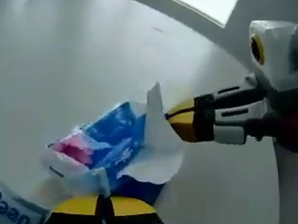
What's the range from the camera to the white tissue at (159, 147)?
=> 138 millimetres
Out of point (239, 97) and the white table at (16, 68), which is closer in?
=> point (239, 97)
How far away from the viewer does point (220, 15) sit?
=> 1540 millimetres
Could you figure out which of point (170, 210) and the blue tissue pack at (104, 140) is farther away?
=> point (170, 210)
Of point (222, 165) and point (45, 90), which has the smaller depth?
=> point (45, 90)
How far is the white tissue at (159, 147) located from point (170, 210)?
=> 93 millimetres
